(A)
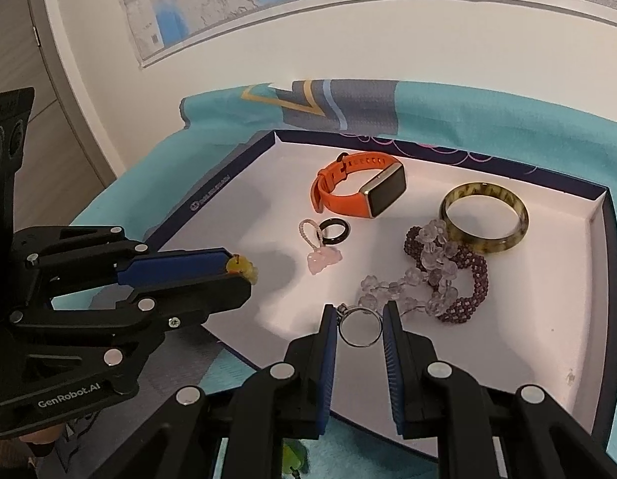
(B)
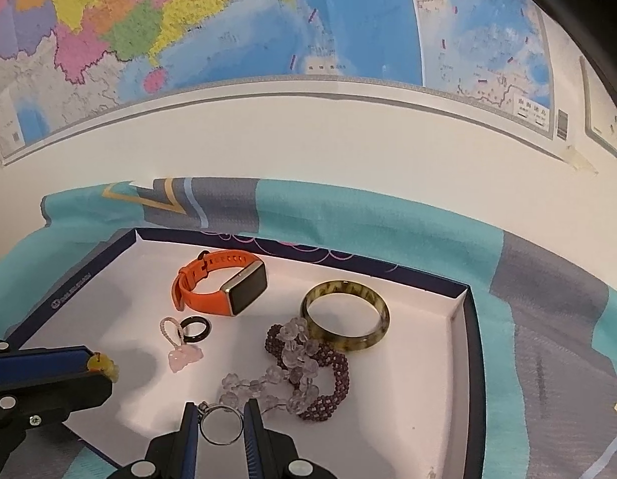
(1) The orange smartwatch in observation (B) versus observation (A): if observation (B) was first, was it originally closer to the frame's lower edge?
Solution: yes
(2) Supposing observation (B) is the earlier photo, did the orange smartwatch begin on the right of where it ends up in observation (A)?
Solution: no
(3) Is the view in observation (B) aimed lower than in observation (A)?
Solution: no
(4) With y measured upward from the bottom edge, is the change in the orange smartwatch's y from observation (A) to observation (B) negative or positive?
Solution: negative
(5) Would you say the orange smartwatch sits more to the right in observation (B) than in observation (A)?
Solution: no
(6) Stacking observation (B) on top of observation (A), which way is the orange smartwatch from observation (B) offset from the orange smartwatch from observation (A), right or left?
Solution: left
